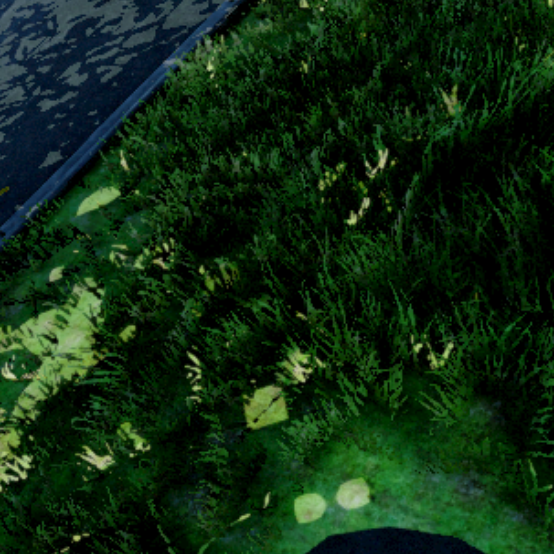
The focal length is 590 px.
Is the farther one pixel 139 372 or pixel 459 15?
pixel 459 15

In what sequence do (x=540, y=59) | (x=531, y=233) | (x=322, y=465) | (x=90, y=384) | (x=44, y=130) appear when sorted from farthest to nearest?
(x=44, y=130)
(x=540, y=59)
(x=90, y=384)
(x=531, y=233)
(x=322, y=465)

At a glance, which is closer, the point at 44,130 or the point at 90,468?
the point at 90,468

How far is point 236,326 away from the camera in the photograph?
2.80 meters

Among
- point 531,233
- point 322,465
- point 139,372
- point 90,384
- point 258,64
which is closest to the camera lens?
point 322,465

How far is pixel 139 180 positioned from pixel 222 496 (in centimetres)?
237

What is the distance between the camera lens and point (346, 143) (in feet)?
10.9

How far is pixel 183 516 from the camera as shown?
7.89 ft

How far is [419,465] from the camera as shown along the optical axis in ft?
7.20

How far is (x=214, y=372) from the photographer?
2.79 meters

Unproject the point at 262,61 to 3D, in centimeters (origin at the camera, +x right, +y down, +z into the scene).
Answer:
(-10, -162, 441)

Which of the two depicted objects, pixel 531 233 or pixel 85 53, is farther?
pixel 85 53

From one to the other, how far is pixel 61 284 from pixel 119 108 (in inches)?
68.3

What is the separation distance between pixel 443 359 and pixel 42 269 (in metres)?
2.66

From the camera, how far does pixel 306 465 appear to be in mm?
2345

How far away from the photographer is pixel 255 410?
8.47 ft

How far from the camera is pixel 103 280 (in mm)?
3474

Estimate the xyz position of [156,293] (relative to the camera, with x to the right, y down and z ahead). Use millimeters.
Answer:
(-653, 89, 3257)

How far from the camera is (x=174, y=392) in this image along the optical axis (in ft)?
9.18

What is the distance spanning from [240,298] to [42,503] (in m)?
1.27

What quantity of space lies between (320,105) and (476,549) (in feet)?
8.93

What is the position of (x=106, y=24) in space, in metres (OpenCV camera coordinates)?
(-1.59, -2.39, 5.62)

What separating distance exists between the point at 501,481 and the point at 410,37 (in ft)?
9.54
